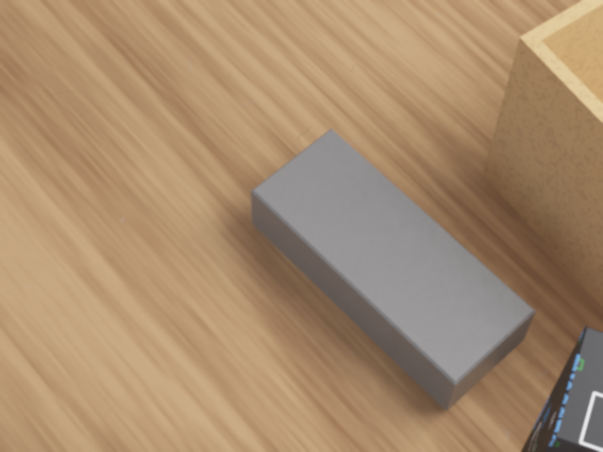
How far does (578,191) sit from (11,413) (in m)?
0.30

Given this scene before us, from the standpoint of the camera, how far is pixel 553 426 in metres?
0.43

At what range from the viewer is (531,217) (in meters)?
0.66

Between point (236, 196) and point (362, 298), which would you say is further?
point (236, 196)

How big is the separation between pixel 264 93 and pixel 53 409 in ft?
0.70

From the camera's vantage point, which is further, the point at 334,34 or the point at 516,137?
the point at 334,34

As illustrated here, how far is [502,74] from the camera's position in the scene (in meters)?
0.71

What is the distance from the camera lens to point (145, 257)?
0.65 metres

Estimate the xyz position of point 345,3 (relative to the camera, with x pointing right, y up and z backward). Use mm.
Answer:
(26, 131, -734)

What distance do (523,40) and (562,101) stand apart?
33 millimetres

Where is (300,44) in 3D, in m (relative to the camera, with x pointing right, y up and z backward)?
(-0.001, 0.105, -0.718)

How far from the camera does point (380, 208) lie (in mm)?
624

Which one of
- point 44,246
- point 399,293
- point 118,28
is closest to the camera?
point 399,293

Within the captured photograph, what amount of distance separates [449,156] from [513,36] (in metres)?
0.09

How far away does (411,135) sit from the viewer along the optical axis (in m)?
0.69

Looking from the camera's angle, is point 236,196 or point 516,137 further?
point 236,196

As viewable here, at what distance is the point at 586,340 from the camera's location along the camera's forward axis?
43.2cm

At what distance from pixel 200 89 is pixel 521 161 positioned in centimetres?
18.8

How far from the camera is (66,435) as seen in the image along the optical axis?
602 millimetres

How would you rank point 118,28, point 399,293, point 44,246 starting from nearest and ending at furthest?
point 399,293
point 44,246
point 118,28

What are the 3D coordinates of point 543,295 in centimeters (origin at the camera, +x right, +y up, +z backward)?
(12.5, -3.6, -64.3)

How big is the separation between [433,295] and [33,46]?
0.28 m

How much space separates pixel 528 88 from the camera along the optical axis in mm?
591
